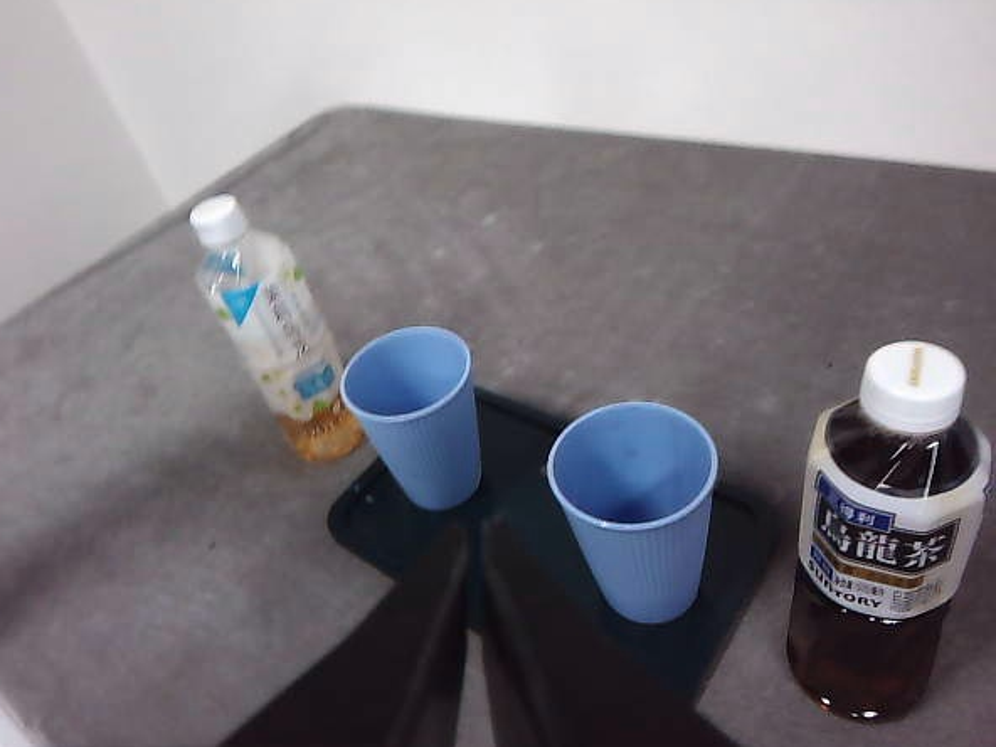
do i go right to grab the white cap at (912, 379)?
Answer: Yes
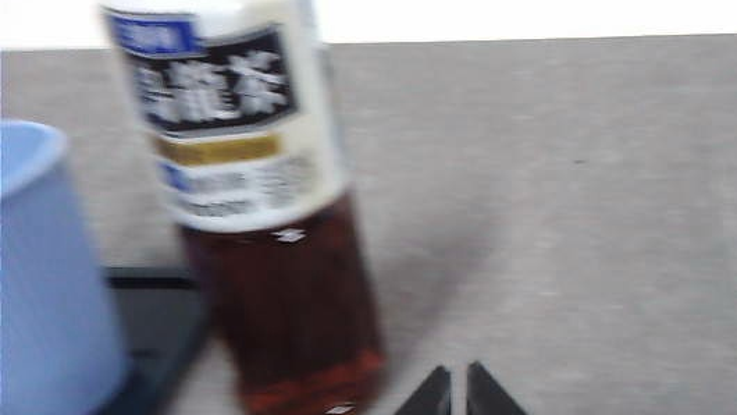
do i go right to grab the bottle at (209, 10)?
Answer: No
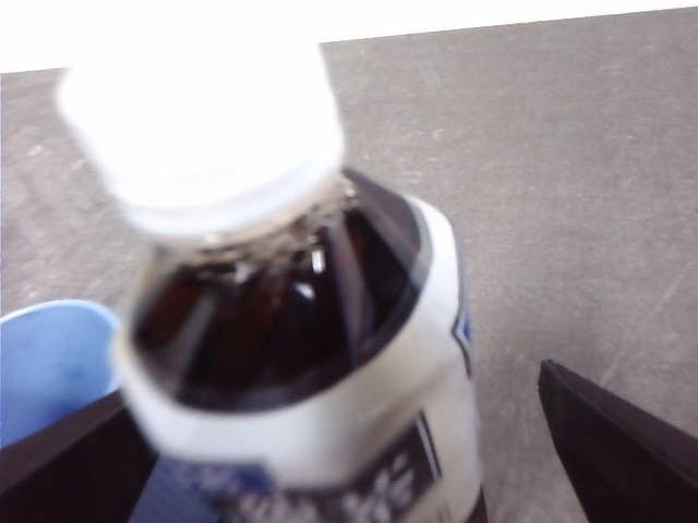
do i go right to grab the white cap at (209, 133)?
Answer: No
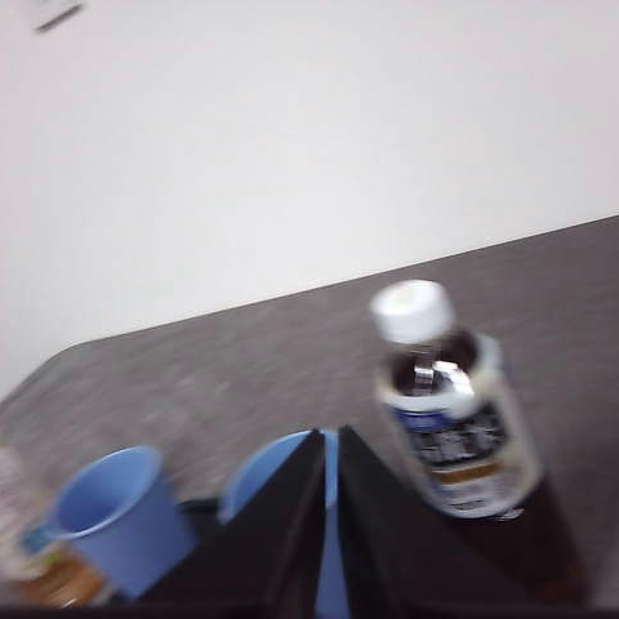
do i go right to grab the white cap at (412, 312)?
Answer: Yes
